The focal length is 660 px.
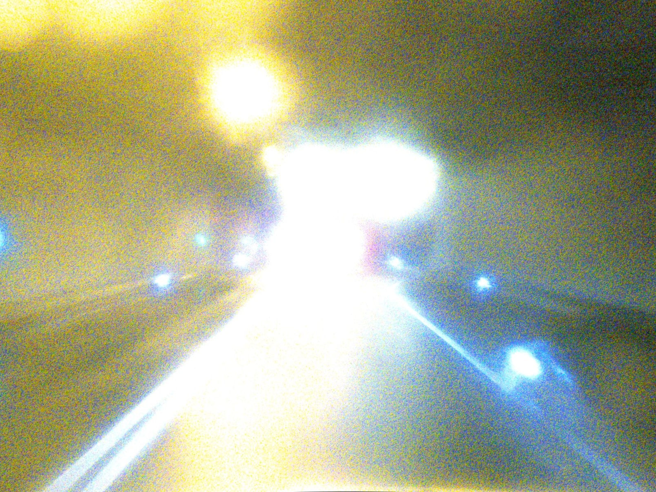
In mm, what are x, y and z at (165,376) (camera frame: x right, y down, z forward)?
(-1767, 1361, 7273)

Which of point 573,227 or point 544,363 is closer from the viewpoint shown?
point 544,363

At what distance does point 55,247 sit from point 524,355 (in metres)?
12.8

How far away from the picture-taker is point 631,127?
1460 centimetres

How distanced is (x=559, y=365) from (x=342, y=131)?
3113 cm

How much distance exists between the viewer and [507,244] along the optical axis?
25.1 meters

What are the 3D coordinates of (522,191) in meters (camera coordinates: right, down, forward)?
(6.77, -1.80, 22.87)

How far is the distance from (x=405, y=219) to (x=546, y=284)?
17.6 m

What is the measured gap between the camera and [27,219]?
598 inches

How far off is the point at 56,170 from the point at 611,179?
1368 centimetres

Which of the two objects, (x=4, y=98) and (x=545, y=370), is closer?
(x=545, y=370)

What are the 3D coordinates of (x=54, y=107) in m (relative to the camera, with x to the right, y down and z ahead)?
(-6.27, -3.03, 15.37)

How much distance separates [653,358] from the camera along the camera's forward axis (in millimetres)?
7890

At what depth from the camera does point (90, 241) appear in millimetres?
19590

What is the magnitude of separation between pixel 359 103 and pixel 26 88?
25443 millimetres

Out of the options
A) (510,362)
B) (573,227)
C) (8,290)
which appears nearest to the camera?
(510,362)

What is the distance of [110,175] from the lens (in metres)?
20.7

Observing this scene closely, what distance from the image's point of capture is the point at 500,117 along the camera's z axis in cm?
2049

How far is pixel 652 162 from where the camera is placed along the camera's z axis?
45.9 feet

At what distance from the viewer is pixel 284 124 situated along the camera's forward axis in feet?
123

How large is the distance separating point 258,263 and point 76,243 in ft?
65.0

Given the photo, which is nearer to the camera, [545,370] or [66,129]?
[545,370]

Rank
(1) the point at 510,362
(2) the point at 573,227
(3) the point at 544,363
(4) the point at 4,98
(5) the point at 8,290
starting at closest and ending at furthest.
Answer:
(3) the point at 544,363
(1) the point at 510,362
(4) the point at 4,98
(5) the point at 8,290
(2) the point at 573,227
